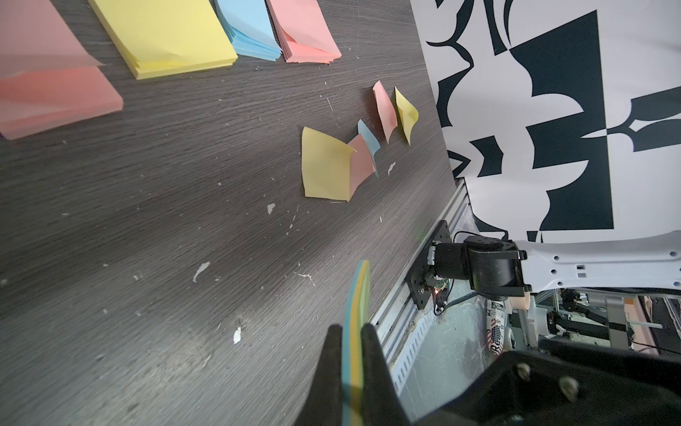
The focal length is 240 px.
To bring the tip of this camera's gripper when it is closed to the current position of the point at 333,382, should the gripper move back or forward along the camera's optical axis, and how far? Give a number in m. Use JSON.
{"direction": "back", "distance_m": 0.030}

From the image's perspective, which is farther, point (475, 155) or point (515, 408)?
point (475, 155)

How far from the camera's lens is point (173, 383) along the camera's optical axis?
16.2 centimetres

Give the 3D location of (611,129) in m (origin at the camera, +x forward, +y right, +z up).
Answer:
(0.485, 0.541, 0.144)

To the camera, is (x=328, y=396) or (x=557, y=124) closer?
(x=328, y=396)

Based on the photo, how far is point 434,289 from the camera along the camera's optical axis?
446 millimetres

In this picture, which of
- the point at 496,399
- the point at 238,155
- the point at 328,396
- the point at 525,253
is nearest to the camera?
the point at 328,396

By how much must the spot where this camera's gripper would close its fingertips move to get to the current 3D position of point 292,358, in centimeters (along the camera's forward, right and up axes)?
(13.6, -5.3, -8.9)

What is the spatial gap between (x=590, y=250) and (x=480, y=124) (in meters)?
0.388

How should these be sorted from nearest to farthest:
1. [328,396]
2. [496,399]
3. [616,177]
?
[328,396], [496,399], [616,177]

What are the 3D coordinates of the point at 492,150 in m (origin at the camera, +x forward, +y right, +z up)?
(0.623, 0.381, 0.134)

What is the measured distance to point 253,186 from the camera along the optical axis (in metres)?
0.218

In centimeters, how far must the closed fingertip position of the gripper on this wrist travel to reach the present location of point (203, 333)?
14.1

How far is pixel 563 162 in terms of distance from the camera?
550 mm

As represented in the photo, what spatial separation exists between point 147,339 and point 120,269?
46mm

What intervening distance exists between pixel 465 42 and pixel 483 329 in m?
0.709

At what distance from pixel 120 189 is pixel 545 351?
10.15 inches

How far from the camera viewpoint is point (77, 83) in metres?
0.128

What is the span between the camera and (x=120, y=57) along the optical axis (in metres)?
0.157

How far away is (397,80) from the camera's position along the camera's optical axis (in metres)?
0.451

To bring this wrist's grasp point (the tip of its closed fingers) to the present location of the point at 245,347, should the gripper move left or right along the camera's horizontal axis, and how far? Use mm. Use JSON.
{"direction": "left", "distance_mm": 85}

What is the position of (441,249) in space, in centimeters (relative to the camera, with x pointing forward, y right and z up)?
(43.9, 17.4, -7.7)

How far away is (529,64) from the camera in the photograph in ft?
1.695

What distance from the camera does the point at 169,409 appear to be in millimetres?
159

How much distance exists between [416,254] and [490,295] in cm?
12.8

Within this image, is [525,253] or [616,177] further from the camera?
[616,177]

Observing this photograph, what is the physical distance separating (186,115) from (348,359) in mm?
198
